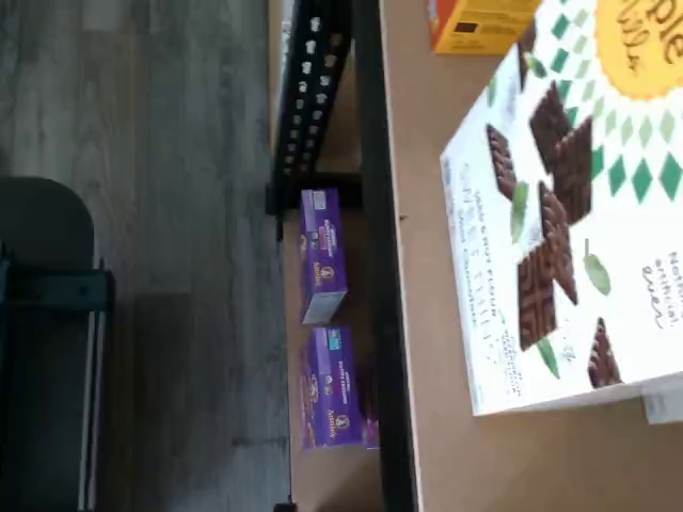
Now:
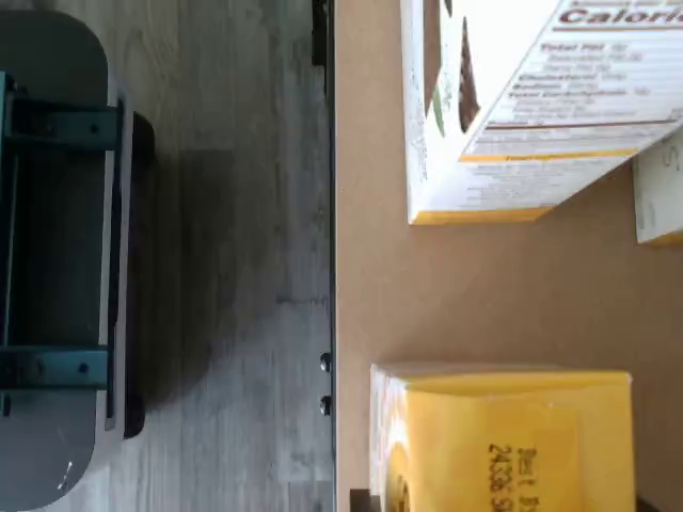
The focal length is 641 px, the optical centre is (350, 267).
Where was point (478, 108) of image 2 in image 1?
[621, 382]
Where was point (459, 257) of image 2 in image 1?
[517, 444]
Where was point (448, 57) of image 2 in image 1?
[570, 329]
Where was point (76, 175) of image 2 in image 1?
[59, 334]
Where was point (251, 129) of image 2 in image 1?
[206, 274]
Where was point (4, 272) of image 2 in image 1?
out of view
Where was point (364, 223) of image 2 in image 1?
[438, 417]
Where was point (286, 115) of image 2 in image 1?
[240, 261]
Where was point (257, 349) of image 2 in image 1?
[212, 497]
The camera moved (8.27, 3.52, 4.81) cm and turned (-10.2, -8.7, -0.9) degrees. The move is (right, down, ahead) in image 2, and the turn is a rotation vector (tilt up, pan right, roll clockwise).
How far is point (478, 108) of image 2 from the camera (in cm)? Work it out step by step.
In image 1: (621, 382)
Lens distortion: small
With the camera's turn undone = (621, 382) rotated by (10.2, 8.7, 0.9) degrees = (738, 276)
Parallax in x = 738 − 478 = 260 px
Pixels from centre = 738 − 350 = 388 px
Depth = (focal length × move right − pixels from centre × move ahead) ÷ parallax = (641 × 8.27 − 388 × 4.81) ÷ 260 = (5301.07 − 1866.28) ÷ 260 = 3434.79 ÷ 260 = 13.2 cm
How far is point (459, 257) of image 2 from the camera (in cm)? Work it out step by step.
In image 1: (517, 444)
Lens distortion: small
With the camera's turn undone = (517, 444) rotated by (10.2, 8.7, 0.9) degrees = (617, 335)
Parallax in x = 617 − 459 = 158 px
Pixels from centre = 617 − 350 = 267 px
Depth = (focal length × move right − pixels from centre × move ahead) ÷ parallax = (641 × 8.27 − 267 × 4.81) ÷ 158 = (5301.07 − 1284.27) ÷ 158 = 4016.8 ÷ 158 = 25.4 cm
